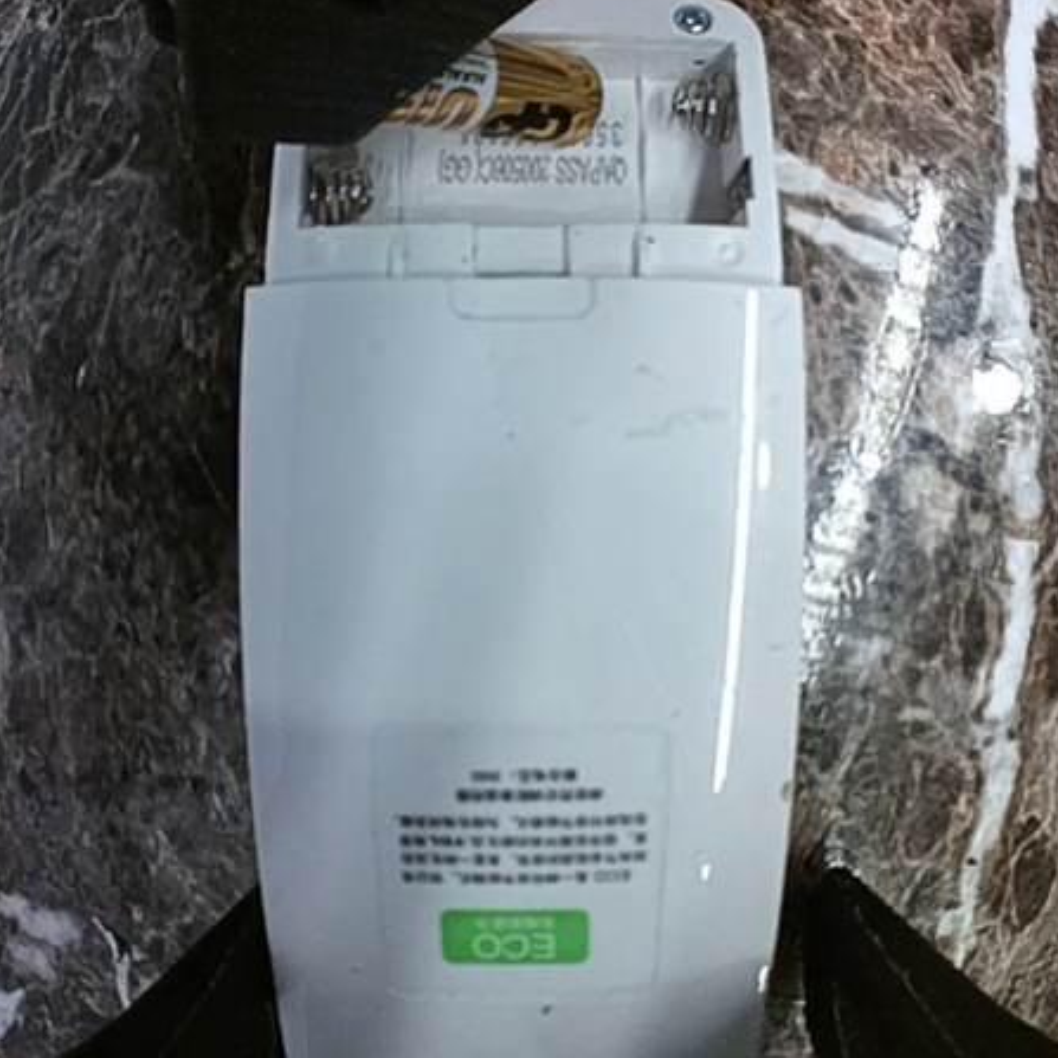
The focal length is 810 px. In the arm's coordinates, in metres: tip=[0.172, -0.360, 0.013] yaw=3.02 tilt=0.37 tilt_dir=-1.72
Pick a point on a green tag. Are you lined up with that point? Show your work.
Green tag: pixel (495, 938)
Spot straight below the gripper: (555, 923)
Gap right in the image ≈ -0.006 m
Gap up in the image ≈ 0.010 m
Image right, in the arm's axes = (cos(yaw), sin(yaw)) = (cos(3.02), sin(3.02)) = (-0.993, 0.121)
Image up, in the arm's axes = (-sin(yaw), cos(yaw)) = (-0.121, -0.993)
Move = gap right · image right + gap up · image up = -0.006 · (-0.993, 0.121) + 0.010 · (-0.121, -0.993) = (0.005, -0.011) m
Target = tip + move = (0.172, -0.360) + (0.005, -0.011) = (0.177, -0.371) m
Distance to move = √(0.005² + (-0.011)²) = 0.012 m
Lined up (within 0.02 m)? 0.012 < 0.02, so yes
